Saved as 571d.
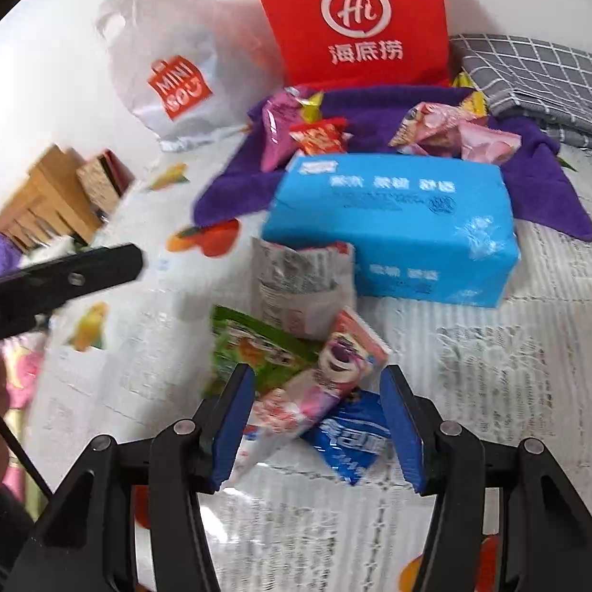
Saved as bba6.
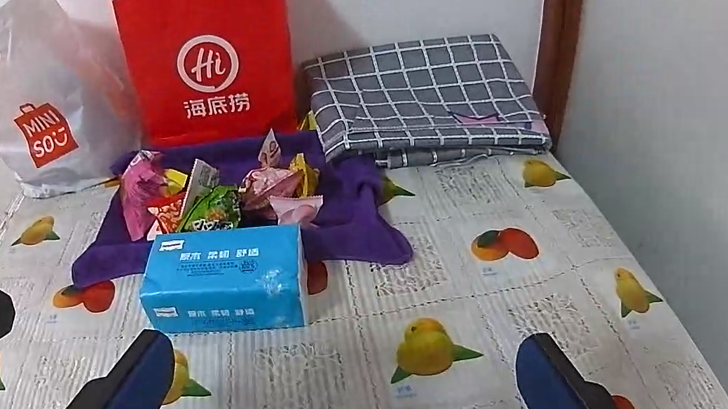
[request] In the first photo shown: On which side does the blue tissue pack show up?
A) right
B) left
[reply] A
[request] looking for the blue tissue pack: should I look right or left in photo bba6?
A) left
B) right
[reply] A
